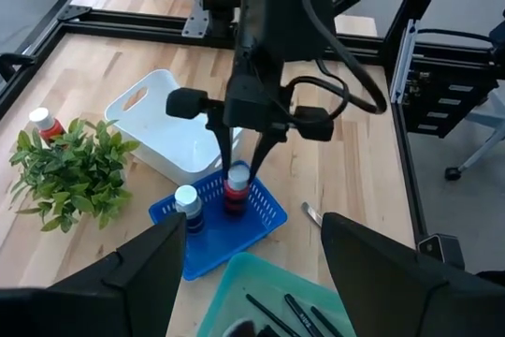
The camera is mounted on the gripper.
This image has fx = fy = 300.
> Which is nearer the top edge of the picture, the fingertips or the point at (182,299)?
The fingertips are closer to the top edge than the point at (182,299).
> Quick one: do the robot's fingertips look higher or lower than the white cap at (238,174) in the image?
In the image, the robot's fingertips appear lower than the white cap at (238,174).
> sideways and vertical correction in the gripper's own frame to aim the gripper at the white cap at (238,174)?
Shift 0.2 centimetres to the right and 7.6 centimetres down.
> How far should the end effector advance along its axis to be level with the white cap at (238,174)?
It's 25.6 centimetres.
